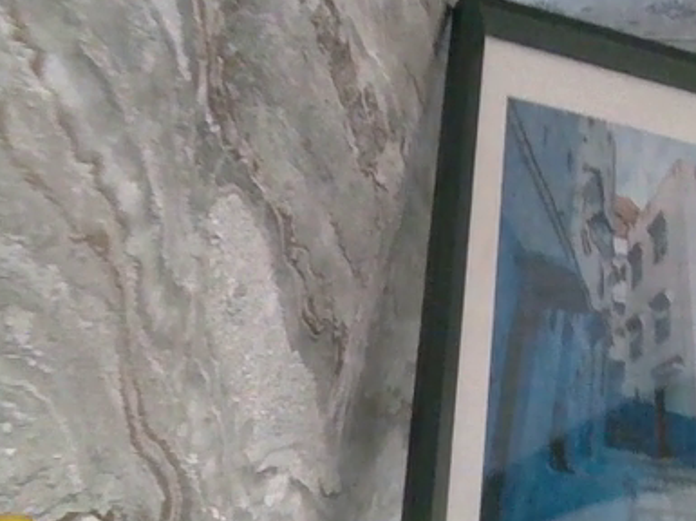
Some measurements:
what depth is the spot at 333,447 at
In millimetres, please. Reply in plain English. Along the camera's viewing axis, the spot at 333,447 is 399 millimetres out.
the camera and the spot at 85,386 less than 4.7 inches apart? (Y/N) N
